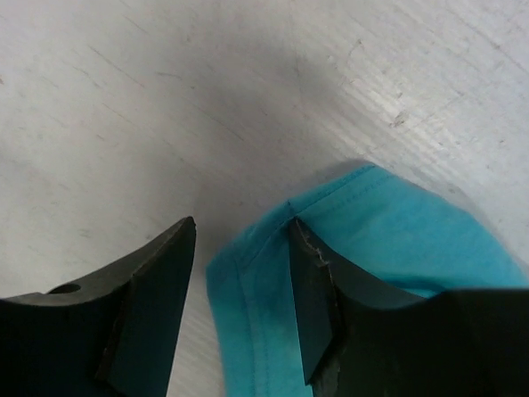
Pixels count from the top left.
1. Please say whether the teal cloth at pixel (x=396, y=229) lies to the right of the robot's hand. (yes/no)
yes
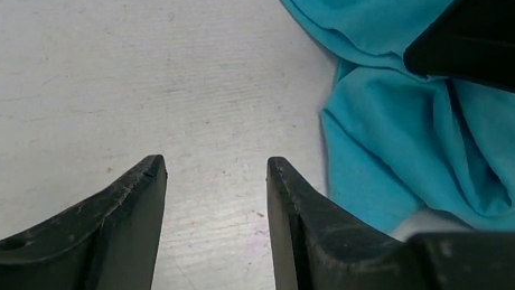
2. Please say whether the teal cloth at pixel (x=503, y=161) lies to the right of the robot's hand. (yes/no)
yes
